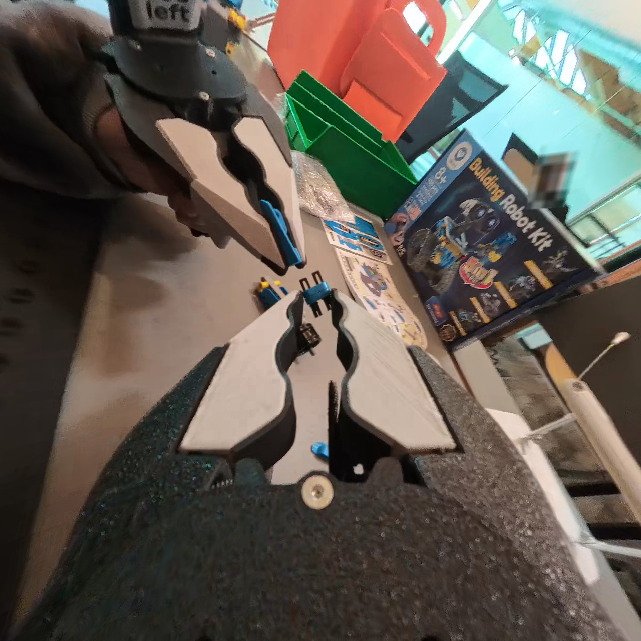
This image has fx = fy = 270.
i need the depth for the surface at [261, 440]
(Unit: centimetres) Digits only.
6.7
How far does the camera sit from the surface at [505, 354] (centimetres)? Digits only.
282.9
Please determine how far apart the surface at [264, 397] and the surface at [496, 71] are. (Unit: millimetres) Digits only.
5974
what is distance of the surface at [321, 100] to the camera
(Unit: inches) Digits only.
22.9
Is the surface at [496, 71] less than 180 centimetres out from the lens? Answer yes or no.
no
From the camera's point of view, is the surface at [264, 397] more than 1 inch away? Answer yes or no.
yes
